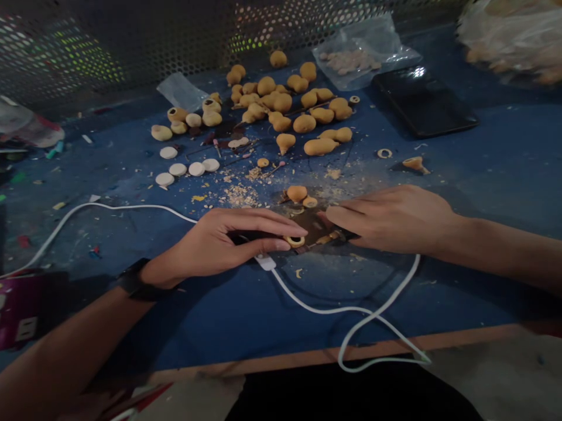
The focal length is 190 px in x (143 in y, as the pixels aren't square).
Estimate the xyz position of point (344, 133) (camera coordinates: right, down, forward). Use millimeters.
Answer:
(85, -136, 260)

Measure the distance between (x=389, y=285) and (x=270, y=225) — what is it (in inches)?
6.08

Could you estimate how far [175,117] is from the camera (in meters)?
0.289

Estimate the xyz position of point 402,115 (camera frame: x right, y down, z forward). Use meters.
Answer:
(0.171, -0.177, 0.281)

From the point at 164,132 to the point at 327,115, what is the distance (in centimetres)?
25.2

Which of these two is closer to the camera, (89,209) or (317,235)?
(317,235)

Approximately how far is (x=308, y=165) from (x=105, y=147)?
1.167 ft

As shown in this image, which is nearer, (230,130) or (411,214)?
(411,214)

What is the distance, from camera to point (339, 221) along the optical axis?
18.3cm

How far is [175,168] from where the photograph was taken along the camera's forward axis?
10.58 inches

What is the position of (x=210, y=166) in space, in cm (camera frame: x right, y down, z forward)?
(-10.4, -8.6, 26.6)

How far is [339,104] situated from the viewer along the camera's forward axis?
281mm

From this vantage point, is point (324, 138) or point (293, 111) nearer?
point (324, 138)

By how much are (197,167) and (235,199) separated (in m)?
0.089

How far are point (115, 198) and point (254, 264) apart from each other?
253mm

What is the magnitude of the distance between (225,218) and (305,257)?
11.5cm

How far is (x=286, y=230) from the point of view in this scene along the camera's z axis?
6.70 inches

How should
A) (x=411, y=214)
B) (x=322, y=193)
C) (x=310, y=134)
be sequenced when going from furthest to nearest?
(x=310, y=134) > (x=322, y=193) > (x=411, y=214)

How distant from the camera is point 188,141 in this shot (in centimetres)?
29.4

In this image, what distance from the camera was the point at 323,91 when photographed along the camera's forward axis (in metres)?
0.294

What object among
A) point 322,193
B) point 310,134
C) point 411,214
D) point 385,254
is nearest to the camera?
point 411,214

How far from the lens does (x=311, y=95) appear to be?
29.2 cm

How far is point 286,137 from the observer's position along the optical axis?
0.261 meters
